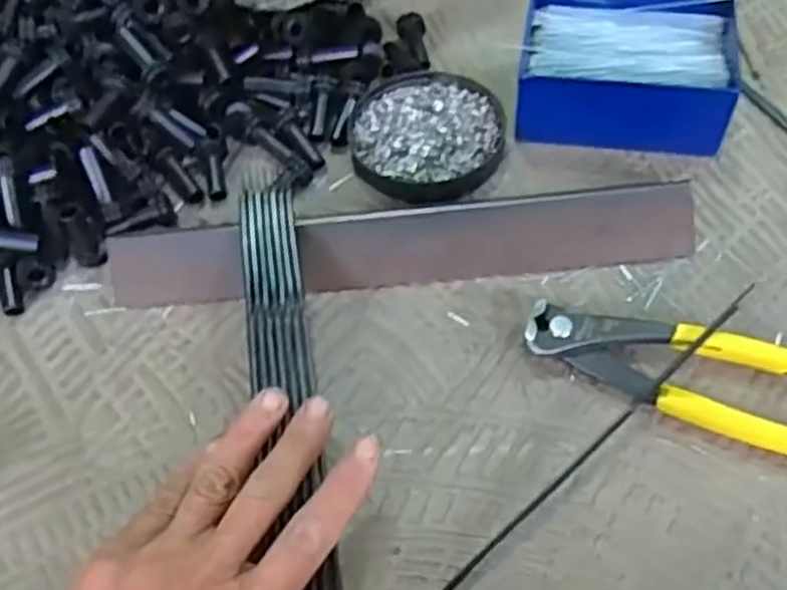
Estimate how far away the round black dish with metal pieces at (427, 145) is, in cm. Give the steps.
Edge pixels: (348, 137), (506, 137)
True size ~ 8.6 cm
Size in the image = 506 - 348 = 158 px
Focal length ~ 770 px
Depth = focal length * true size / size in the image = 770 * 8.6 / 158 = 41.9 cm
